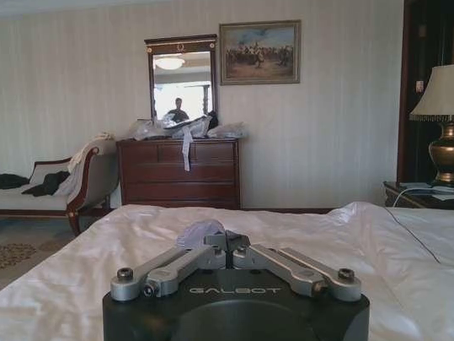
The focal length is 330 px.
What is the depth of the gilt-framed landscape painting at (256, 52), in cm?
334.2
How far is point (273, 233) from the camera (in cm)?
131.3
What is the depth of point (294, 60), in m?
3.32
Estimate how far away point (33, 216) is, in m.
3.14
